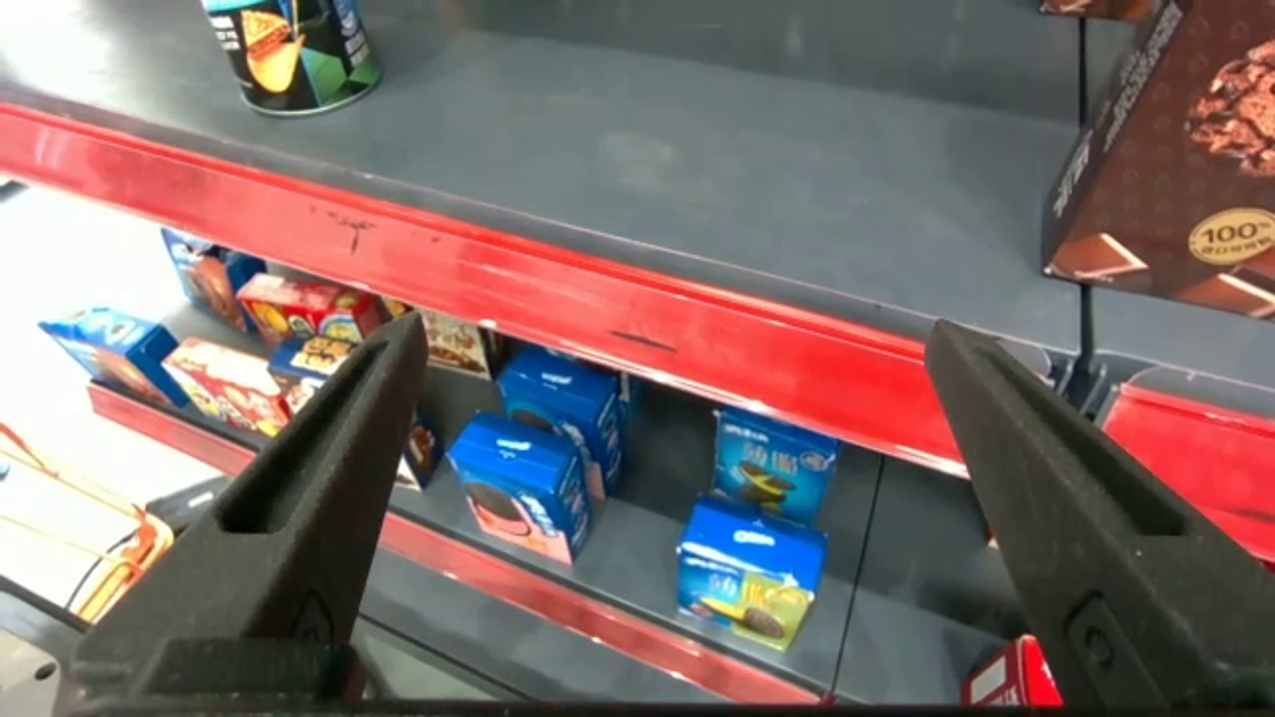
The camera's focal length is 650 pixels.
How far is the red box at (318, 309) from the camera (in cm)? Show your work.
Real size ≈ 13.7 cm
Edge pixels: (246, 309), (377, 309)
Size in pixels = 377 - 246 = 131 px
Depth = focal length * real size / size in pixels = 650 * 13.7 / 131 = 68.0 cm
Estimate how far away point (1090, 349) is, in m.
0.198
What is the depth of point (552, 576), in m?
0.599
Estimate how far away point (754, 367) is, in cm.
23.6
